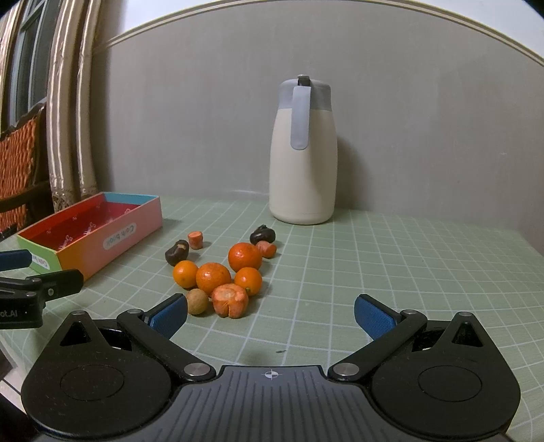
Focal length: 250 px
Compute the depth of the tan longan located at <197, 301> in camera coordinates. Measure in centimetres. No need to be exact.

23

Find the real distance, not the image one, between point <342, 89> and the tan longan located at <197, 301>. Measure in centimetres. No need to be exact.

51

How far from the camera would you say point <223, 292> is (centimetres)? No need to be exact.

24

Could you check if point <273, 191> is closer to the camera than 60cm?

yes

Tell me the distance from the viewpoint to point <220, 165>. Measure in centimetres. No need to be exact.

62

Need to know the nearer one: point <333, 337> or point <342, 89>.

point <333, 337>

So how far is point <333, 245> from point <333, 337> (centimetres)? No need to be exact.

20

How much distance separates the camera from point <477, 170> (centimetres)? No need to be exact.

45

